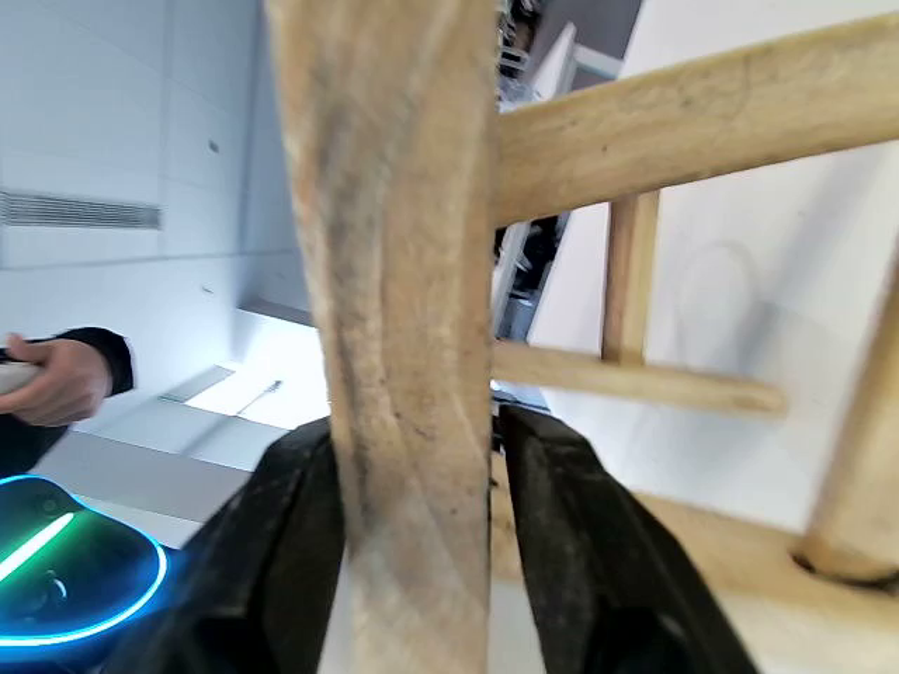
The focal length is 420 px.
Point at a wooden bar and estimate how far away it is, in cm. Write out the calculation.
Position in the image: (784, 98)
Edge pixels: (685, 64), (710, 176)
Size in pixels = √((710 - 685)² + (176 - 64)²) = 115 px
True size ≈ 2.3 cm
Distance from the camera = focal length · true size / size in pixels = 420 · 2.3 / 115 = 8.4 cm
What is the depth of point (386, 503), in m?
0.08
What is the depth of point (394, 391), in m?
0.07
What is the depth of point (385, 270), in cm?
6.7
